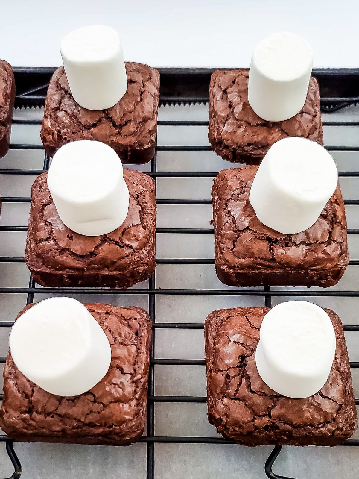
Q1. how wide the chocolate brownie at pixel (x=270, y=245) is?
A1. approx. 52mm

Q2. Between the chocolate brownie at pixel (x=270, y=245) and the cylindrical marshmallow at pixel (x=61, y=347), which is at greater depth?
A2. the chocolate brownie

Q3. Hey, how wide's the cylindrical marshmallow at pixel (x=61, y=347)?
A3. approx. 31mm

